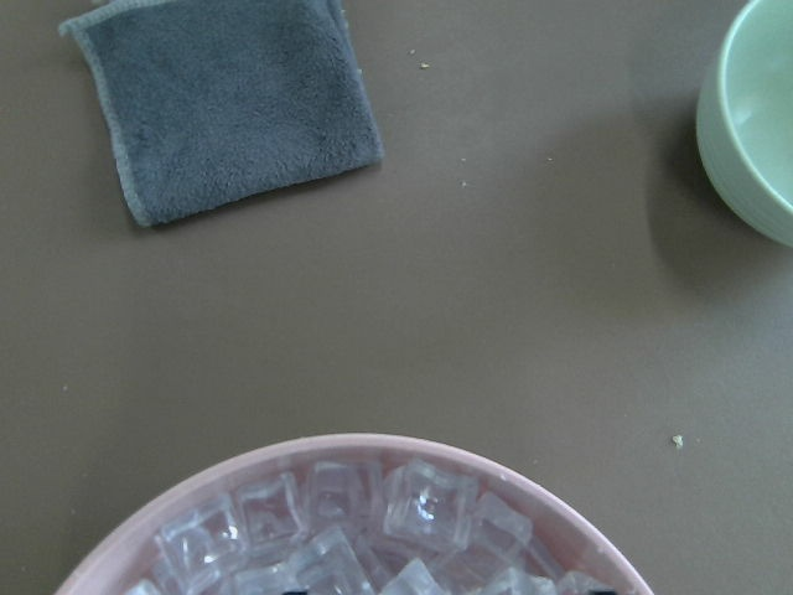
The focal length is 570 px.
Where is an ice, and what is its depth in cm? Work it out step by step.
Location: (430, 501)
Edge pixels: (386, 492), (470, 519)
Span in the image = sqrt((470 - 386)^2 + (519 - 492)^2) = 88 px
Actual span: about 3.0 cm
Depth = focal length * actual span / span in the image = 570 * 3.0 / 88 = 19.4 cm
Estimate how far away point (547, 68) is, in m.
0.305
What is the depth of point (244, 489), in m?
0.186
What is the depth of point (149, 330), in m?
0.268
